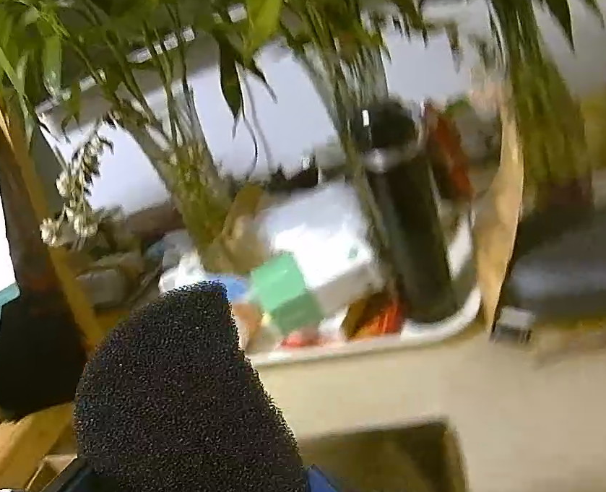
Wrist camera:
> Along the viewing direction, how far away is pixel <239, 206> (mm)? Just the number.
784
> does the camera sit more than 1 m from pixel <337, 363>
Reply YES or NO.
NO.
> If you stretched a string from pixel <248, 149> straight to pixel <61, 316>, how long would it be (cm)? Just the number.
62.5
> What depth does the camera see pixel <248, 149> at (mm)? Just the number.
1300
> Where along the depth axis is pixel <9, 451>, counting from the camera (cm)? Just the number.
67.3
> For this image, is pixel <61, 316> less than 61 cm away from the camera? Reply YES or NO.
NO.
